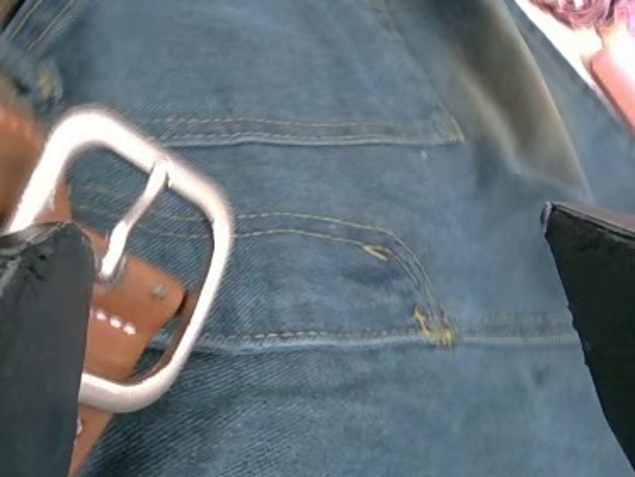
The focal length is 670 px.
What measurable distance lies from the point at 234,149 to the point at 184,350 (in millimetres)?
83

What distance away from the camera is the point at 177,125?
7.75 inches

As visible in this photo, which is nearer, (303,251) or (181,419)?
(181,419)

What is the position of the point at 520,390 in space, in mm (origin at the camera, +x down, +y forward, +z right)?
(51, 233, 67)

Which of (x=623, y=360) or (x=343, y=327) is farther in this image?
(x=343, y=327)

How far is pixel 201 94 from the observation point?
213mm

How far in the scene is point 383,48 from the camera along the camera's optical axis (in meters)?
0.313

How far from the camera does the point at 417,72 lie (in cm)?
31.8

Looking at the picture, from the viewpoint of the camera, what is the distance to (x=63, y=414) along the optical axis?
0.084 m

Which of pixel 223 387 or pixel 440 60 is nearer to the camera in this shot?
pixel 223 387

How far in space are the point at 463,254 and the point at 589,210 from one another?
0.534 ft

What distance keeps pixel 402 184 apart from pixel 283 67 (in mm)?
64

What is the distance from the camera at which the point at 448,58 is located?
1.092 feet

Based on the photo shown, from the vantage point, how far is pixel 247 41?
0.818ft

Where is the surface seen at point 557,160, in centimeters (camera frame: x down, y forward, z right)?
(-3.6, 32.0, 11.1)

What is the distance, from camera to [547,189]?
1.008 feet

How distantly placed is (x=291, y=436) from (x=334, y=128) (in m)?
0.125
